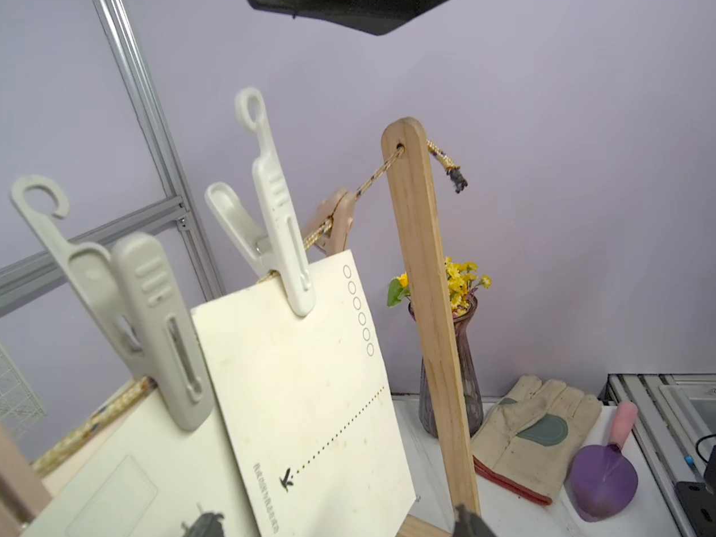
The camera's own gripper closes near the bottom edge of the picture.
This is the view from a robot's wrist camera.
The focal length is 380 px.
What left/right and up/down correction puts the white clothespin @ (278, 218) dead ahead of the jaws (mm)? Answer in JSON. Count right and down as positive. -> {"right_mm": -25, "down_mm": -54}
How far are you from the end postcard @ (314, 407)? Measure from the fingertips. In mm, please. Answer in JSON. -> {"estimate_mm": 73}
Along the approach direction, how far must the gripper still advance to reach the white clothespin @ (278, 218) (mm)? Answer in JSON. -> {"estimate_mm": 83}
